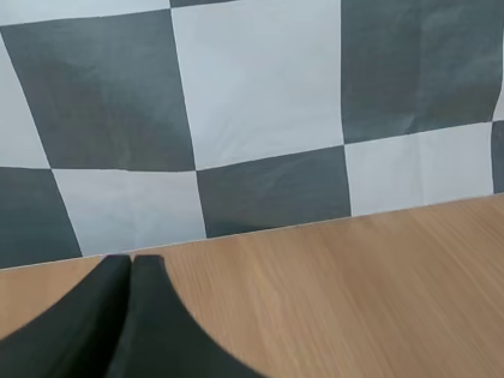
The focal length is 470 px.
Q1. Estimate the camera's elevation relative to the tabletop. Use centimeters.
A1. ~32.2 cm

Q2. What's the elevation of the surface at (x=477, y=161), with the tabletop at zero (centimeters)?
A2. ~3.4 cm

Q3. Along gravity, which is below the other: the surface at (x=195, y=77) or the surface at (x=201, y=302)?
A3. the surface at (x=201, y=302)

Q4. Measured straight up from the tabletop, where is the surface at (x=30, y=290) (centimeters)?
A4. ~0.0 cm

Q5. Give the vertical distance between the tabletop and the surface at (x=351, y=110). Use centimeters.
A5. ~10.8 cm

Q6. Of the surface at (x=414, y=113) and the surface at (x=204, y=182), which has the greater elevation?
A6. the surface at (x=414, y=113)

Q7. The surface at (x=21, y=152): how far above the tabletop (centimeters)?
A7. ~10.6 cm

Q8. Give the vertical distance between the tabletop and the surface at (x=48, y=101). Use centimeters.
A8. ~16.3 cm

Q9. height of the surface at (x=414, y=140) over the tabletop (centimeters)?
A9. ~6.6 cm

